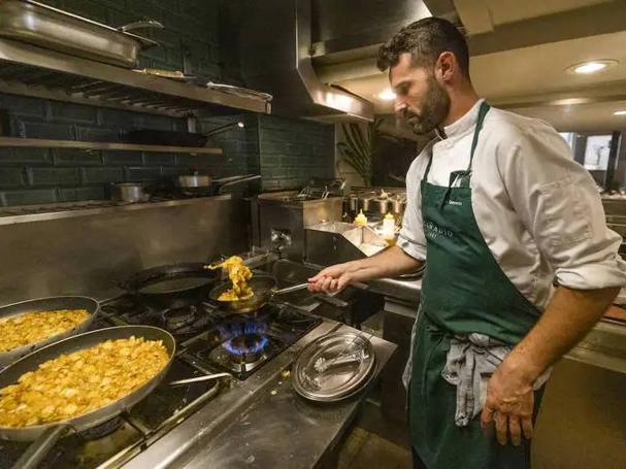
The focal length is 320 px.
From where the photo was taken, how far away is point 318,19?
79.3 inches

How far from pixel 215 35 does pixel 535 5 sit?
191 cm

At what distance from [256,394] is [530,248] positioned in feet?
3.01

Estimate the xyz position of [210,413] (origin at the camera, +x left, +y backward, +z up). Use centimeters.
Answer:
(29, -93, -52)

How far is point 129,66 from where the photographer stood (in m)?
1.16

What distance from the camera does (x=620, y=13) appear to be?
1220 millimetres

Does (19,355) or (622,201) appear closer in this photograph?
(19,355)

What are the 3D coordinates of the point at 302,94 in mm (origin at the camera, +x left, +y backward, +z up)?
(65, -1997, 866)

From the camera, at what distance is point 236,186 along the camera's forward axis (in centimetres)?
240

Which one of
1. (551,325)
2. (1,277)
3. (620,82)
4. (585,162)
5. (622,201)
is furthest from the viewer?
(585,162)

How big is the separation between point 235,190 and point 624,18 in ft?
7.06

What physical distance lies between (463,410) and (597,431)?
2.92ft

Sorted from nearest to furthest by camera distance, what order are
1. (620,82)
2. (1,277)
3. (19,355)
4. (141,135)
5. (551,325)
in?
1. (551,325)
2. (19,355)
3. (1,277)
4. (141,135)
5. (620,82)

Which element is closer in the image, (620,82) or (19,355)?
(19,355)

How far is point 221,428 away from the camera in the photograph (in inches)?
35.5

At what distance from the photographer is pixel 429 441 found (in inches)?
46.5

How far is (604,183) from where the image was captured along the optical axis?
367 cm

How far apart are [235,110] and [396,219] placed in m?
1.60

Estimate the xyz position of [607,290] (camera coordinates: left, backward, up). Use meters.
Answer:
(-0.69, -0.76, -0.13)

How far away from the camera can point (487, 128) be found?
932mm

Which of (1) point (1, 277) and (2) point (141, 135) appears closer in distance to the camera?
(1) point (1, 277)

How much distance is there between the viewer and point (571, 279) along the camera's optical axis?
0.77 metres

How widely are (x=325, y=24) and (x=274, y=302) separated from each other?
1.70m
